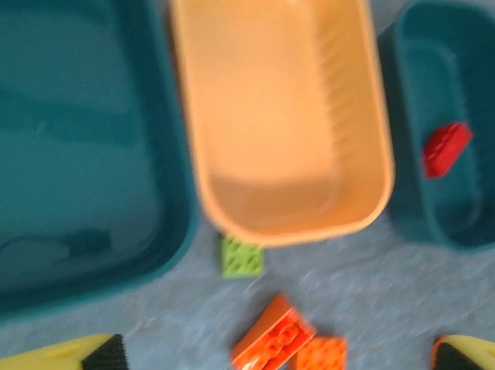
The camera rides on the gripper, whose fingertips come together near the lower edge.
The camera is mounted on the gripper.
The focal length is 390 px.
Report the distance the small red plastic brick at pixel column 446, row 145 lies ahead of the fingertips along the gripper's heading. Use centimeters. About 31.9 cm along the axis.
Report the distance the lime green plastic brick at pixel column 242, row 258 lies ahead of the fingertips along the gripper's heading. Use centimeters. About 19.1 cm along the axis.
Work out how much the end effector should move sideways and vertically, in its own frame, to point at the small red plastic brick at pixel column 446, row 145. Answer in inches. The in-plane displacement from the gripper axis to the small red plastic brick at pixel column 446, row 145 amounts to 6.7 in to the right and 1.6 in down.
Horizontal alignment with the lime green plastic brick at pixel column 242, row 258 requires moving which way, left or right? Left!
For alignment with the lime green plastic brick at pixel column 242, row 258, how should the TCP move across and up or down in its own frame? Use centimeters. To center the lime green plastic brick at pixel column 242, row 258 on the tool axis, the gripper moves 3.0 cm to the left and 9.6 cm down.
